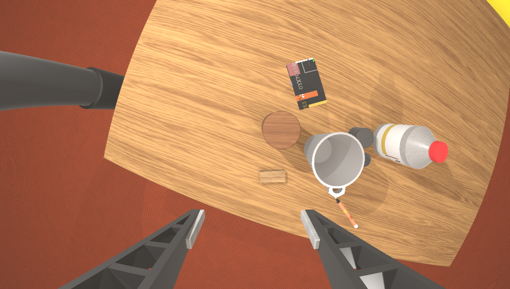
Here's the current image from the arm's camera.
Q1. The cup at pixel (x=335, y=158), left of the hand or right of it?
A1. right

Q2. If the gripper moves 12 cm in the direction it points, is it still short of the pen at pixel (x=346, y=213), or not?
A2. yes

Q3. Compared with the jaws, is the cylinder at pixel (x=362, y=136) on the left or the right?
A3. right

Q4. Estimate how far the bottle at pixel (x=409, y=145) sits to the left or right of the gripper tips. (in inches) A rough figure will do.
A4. 9 in right

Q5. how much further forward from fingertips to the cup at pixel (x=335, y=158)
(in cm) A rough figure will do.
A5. 26 cm

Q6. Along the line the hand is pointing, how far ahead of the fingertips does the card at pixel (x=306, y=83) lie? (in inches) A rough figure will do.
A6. 11 in

